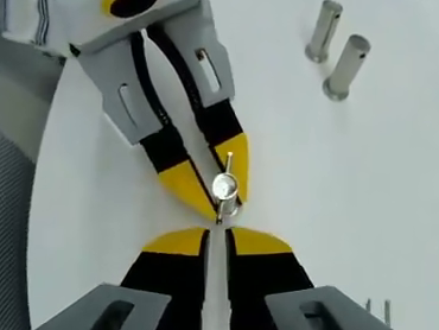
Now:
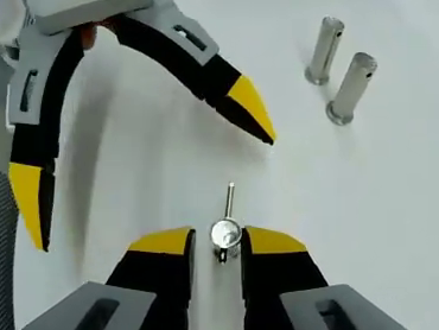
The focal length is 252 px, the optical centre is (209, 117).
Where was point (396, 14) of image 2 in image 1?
[400, 0]
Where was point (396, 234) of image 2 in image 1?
[383, 209]
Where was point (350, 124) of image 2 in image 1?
[345, 100]
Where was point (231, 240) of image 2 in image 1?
[229, 192]
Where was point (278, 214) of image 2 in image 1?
[272, 180]
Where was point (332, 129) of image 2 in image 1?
[328, 105]
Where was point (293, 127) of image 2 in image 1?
[290, 104]
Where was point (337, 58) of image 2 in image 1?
[335, 38]
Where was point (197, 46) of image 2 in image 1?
moved
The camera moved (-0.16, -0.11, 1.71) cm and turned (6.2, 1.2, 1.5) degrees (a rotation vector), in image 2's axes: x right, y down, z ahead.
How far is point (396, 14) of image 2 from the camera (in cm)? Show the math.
Match in image 1: (400, 0)
Lens distortion: too large to triangulate
Estimated depth ≈ 31.0 cm
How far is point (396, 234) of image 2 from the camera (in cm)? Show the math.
Match in image 1: (383, 209)
Lens distortion: too large to triangulate
Estimated depth ≈ 13.6 cm
